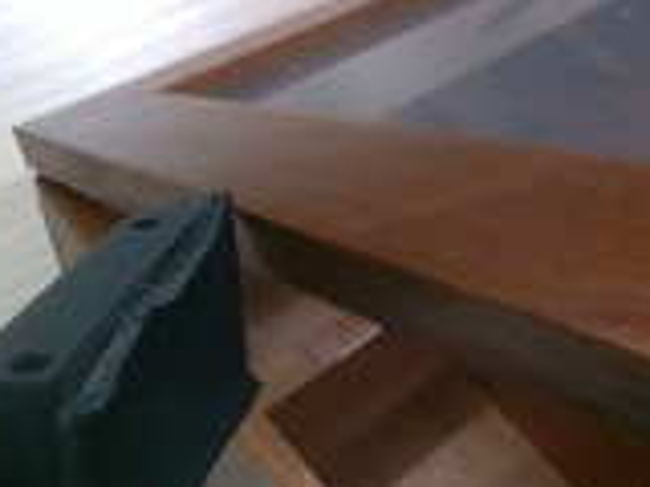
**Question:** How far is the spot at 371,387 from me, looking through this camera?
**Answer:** Looks like 20.6 cm.

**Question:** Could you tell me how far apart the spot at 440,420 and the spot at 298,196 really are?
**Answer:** Around 10.7 cm, point to point.

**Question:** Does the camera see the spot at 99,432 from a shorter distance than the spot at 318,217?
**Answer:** Yes.

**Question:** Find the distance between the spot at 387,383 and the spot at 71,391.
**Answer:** Close to 13.9 cm.

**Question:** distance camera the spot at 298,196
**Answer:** It's 11.2 cm away.

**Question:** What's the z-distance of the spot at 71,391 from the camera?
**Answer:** 7.4 cm or so.

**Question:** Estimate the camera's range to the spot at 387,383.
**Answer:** The spot at 387,383 sits about 20.7 cm away.

